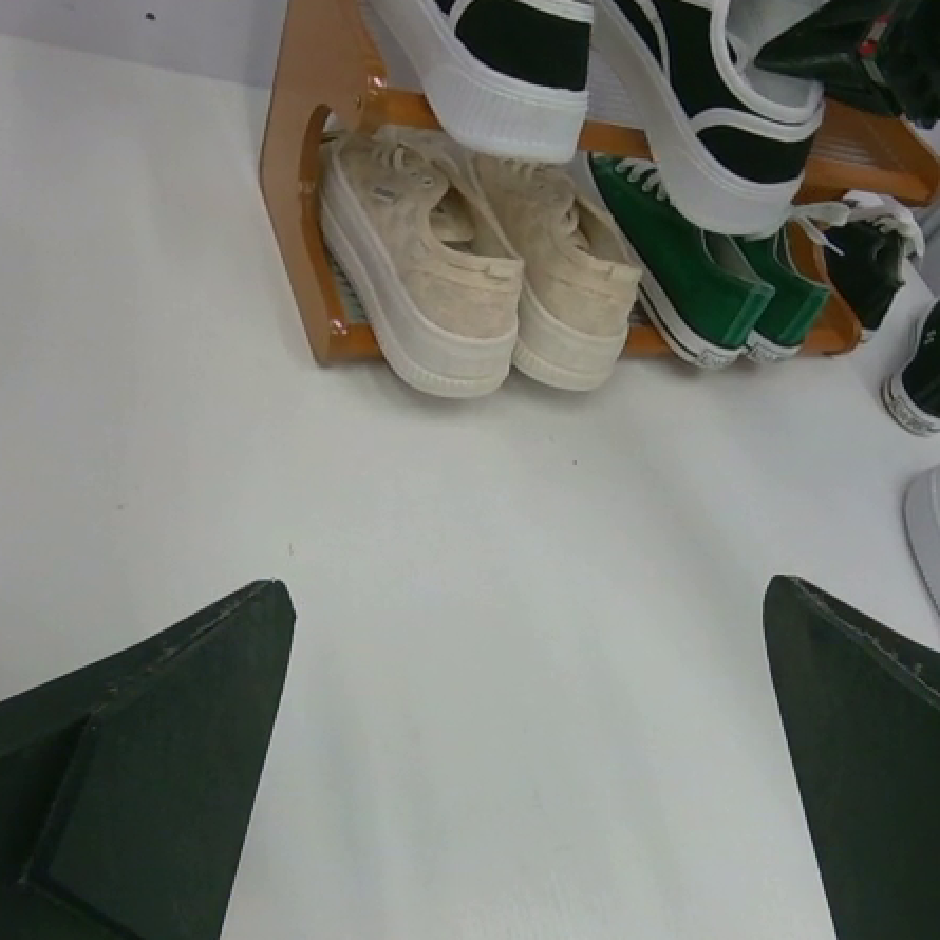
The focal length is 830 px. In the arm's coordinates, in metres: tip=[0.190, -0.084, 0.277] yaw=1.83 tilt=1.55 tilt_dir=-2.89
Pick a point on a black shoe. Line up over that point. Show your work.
Black shoe: at (727, 123)
Where the gripper would land: (287, 912)
Offset right in the picture ≈ 0.131 m
Offset up in the picture ≈ 0.348 m
Picture right, in the arm's axes = (cos(yaw), sin(yaw)) = (cos(1.83), sin(1.83)) = (-0.256, 0.967)
Picture up, in the arm's axes = (-sin(yaw), cos(yaw)) = (-0.967, -0.256)
Move = offset right × picture right + offset up × picture up = 0.131 × (-0.256, 0.967) + 0.348 × (-0.967, -0.256) = (-0.370, 0.038) m
Target = tip + move = (0.190, -0.084) + (-0.370, 0.038) = (-0.180, -0.046) m
Length of the move = √((-0.370)² + 0.038²) = 0.372 m
Lined up already (within 0.02 m)? 0.372 ≥ 0.02, so no
